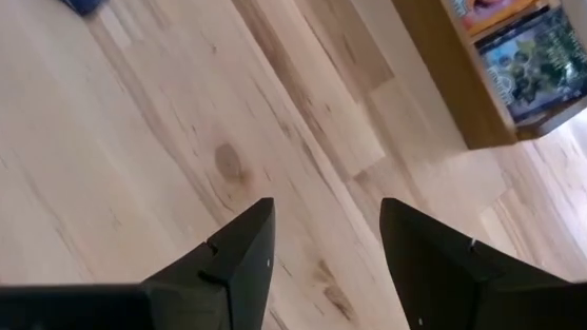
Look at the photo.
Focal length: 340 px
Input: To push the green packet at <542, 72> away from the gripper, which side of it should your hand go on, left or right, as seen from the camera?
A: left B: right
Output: A
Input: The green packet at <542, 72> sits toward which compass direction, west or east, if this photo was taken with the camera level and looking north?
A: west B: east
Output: B
